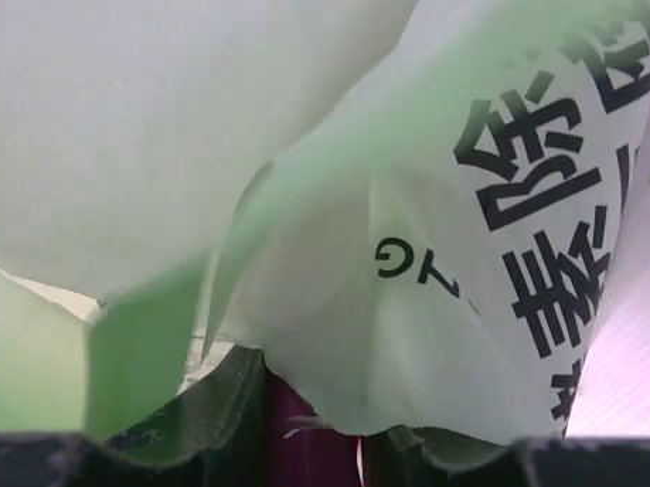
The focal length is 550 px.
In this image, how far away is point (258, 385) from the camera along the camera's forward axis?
4.02 inches

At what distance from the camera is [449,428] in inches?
3.10

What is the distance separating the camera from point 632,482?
0.106 ft

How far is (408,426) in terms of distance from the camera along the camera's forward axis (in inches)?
3.14

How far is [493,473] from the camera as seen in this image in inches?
1.63

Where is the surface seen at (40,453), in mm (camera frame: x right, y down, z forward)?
(-18, 13, 33)

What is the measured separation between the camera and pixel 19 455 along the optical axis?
0.033 meters

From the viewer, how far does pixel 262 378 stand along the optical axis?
0.108 meters

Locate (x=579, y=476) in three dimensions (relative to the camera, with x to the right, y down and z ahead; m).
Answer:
(0.015, 0.014, 0.033)

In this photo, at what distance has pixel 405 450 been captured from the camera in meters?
0.067

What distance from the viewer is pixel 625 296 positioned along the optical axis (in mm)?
222
